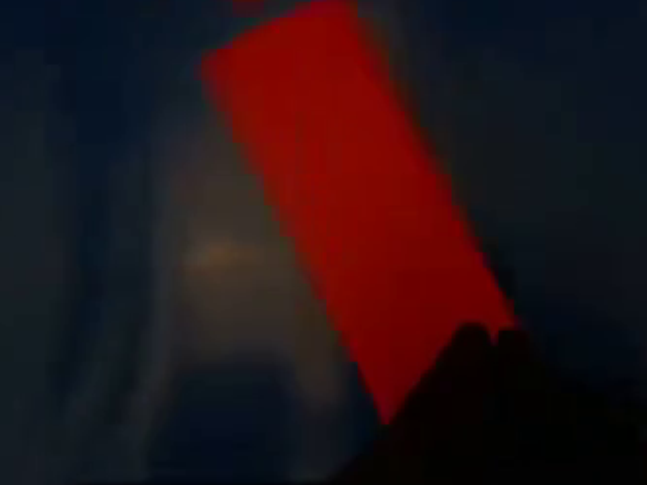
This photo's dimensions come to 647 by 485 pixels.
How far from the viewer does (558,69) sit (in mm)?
118

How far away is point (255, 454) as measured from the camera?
12.2 cm

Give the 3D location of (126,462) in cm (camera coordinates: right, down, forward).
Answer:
(-3.7, 4.2, 12.6)

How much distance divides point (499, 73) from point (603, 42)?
0.021 m

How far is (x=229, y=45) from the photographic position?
0.424ft

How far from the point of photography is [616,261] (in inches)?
4.45

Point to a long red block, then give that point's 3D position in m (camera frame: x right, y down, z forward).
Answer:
[343, 204], at (0.004, -0.007, 0.118)

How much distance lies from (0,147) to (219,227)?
0.154 ft

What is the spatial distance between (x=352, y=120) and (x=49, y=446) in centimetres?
8.5

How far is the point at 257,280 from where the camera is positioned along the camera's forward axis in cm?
12.5

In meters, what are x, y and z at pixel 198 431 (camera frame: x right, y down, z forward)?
(-0.023, 0.036, 0.124)

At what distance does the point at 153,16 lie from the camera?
5.25 inches

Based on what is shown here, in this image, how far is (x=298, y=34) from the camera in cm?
12.6

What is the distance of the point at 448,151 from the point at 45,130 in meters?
0.080

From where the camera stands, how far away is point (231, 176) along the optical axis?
128 millimetres
